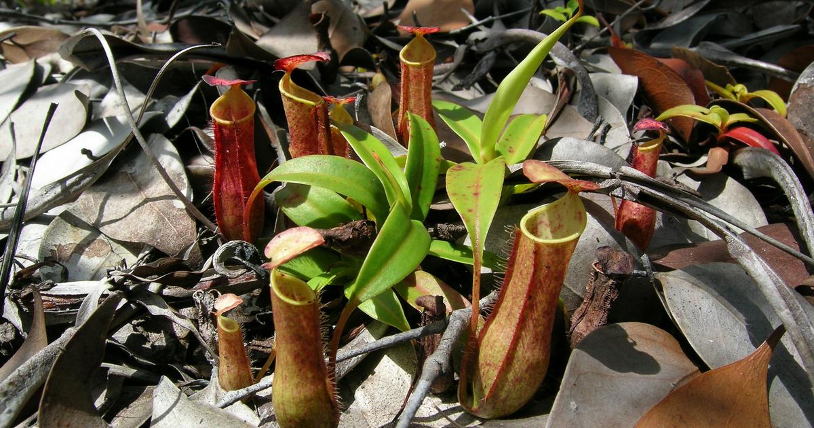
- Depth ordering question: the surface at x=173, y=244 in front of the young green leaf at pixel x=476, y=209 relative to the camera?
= no
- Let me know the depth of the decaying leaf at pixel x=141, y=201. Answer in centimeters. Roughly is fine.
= 34
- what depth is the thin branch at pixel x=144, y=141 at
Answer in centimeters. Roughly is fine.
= 30
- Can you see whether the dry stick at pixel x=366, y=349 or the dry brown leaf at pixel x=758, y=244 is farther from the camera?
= dry brown leaf
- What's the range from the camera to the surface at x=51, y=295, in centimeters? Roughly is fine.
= 30
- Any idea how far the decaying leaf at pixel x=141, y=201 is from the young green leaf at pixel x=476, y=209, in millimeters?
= 164
